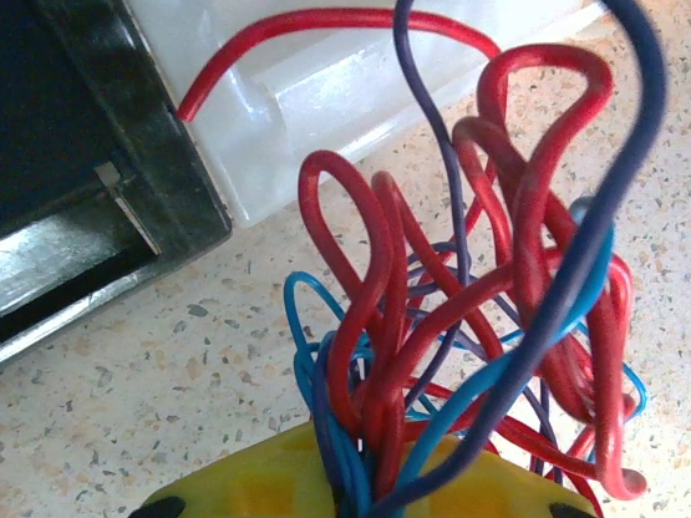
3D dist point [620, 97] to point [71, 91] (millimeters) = 165
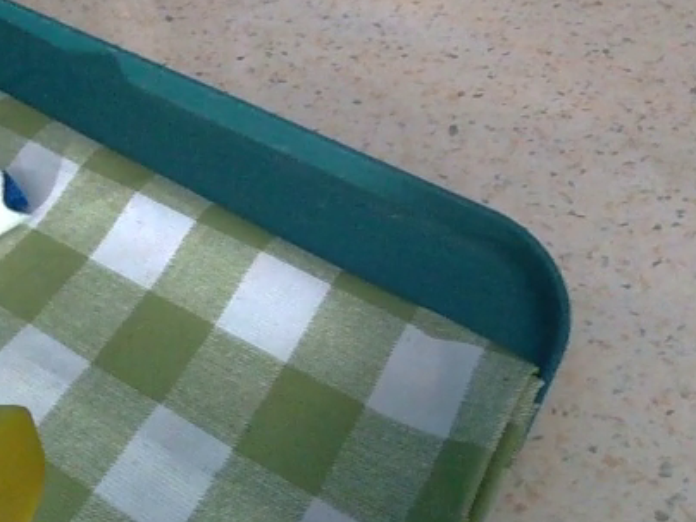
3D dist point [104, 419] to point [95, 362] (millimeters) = 17
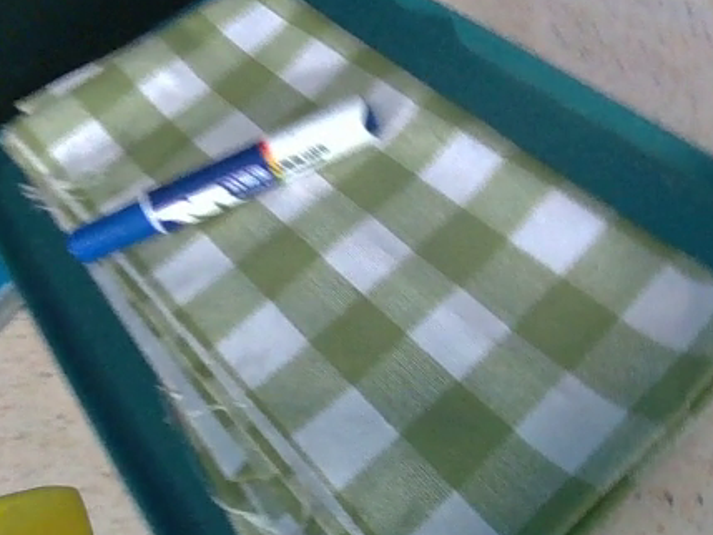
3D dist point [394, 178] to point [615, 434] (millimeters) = 128
